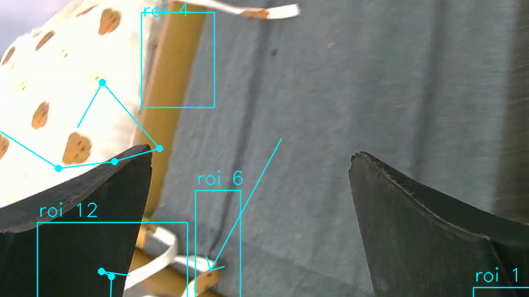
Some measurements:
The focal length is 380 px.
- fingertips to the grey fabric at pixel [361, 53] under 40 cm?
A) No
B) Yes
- B) Yes
